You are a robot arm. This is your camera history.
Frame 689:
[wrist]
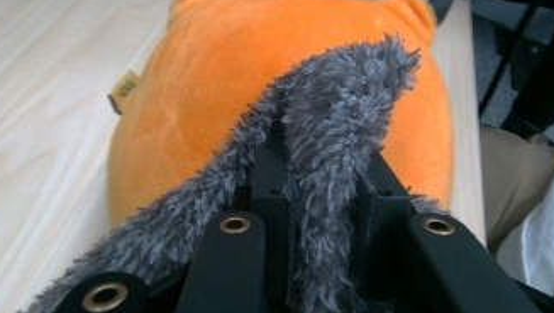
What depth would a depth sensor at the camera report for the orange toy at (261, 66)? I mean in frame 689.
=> 12.4 cm
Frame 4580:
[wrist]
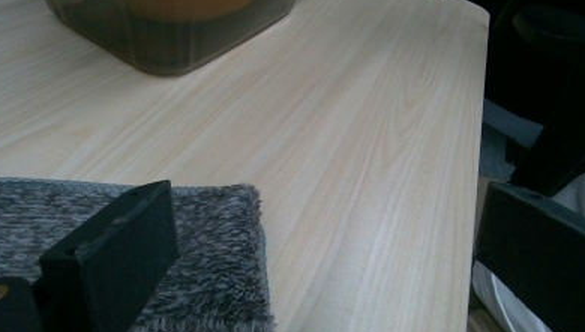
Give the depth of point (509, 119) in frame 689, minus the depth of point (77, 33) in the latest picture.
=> 26.2 cm
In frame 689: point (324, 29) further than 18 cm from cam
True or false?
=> false
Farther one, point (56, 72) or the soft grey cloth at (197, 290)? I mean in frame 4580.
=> point (56, 72)
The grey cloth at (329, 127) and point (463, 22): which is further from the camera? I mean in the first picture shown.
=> point (463, 22)
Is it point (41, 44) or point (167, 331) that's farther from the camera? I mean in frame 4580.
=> point (41, 44)
